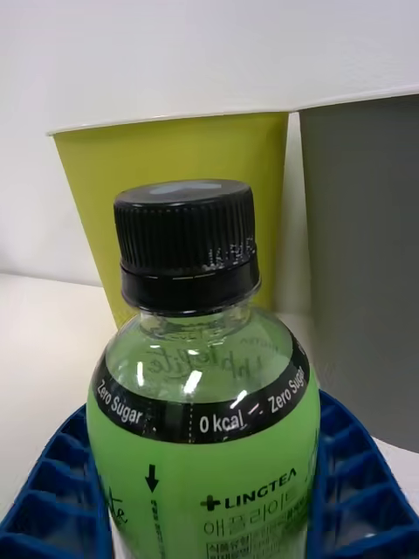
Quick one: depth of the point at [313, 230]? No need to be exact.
24 centimeters.
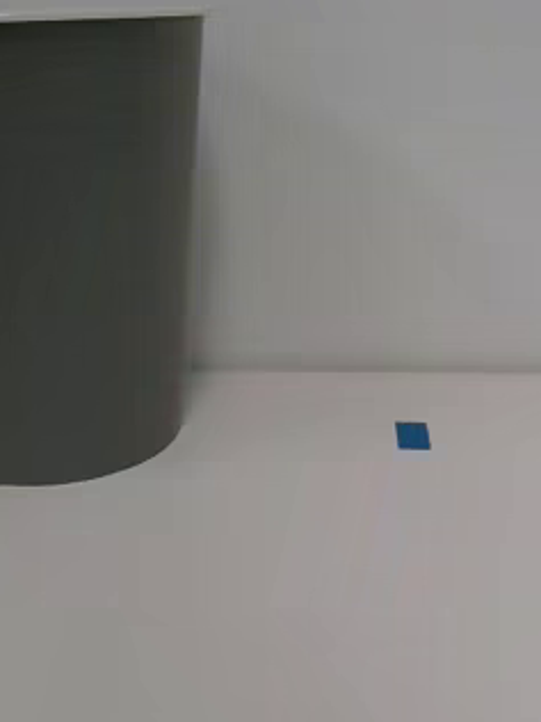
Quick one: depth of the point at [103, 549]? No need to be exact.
42 centimeters.
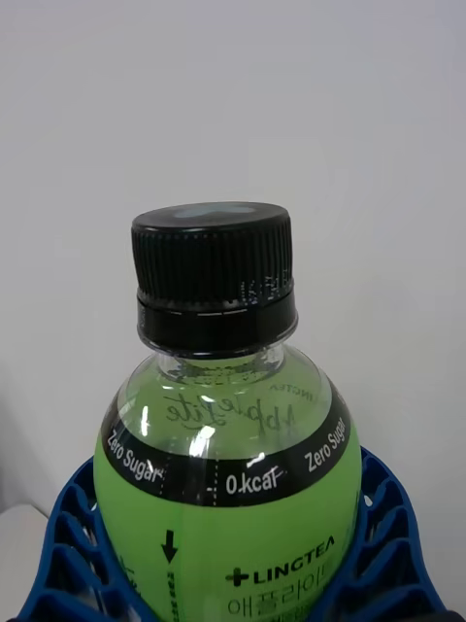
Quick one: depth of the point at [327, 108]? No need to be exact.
21 centimeters.
